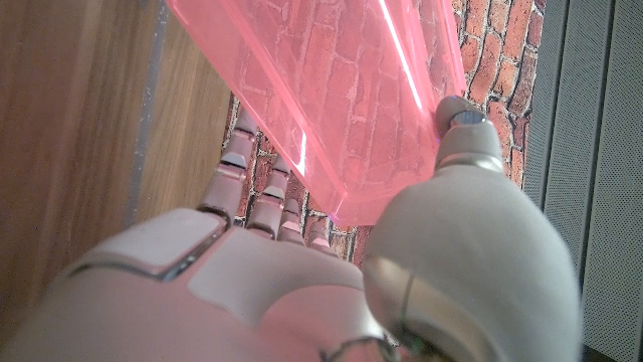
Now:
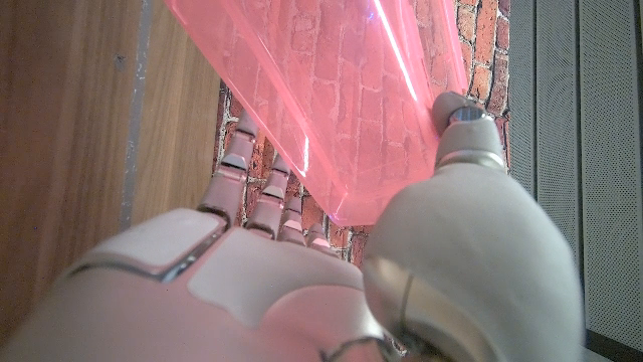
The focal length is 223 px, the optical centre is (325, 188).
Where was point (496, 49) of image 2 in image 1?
[526, 46]
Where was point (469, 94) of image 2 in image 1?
[492, 90]
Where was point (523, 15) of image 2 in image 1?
[553, 13]
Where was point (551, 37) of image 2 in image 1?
[580, 39]
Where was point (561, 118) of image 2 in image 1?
[581, 124]
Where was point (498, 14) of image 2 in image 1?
[533, 8]
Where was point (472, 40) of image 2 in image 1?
[502, 33]
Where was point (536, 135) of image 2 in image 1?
[553, 140]
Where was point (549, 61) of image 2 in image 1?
[575, 64]
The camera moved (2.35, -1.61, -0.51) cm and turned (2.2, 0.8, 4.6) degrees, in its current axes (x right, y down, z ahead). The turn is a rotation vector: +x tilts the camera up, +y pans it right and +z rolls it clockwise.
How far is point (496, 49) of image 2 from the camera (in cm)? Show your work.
In image 1: (526, 46)
Lens distortion: small, but non-square pixels can throw off triangulation
Estimated depth ≈ 68.9 cm
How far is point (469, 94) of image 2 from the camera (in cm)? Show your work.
In image 1: (492, 90)
Lens distortion: small, but non-square pixels can throw off triangulation
Estimated depth ≈ 67.5 cm
